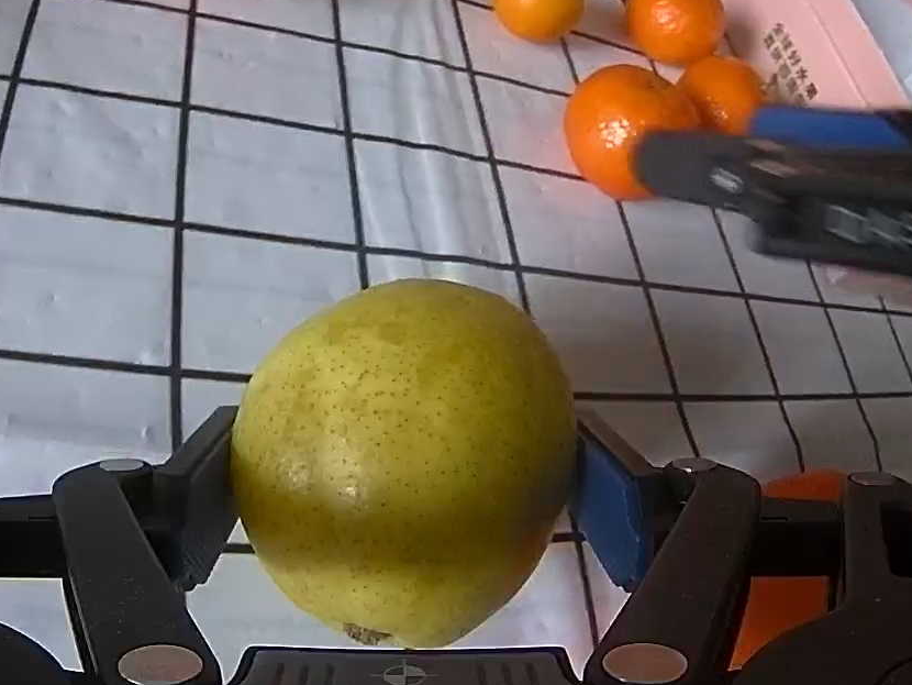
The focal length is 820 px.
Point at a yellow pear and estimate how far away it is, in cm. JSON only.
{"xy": [401, 466], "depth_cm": 10.9}
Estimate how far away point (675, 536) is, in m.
0.08
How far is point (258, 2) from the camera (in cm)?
25.1
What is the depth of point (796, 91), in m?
0.33
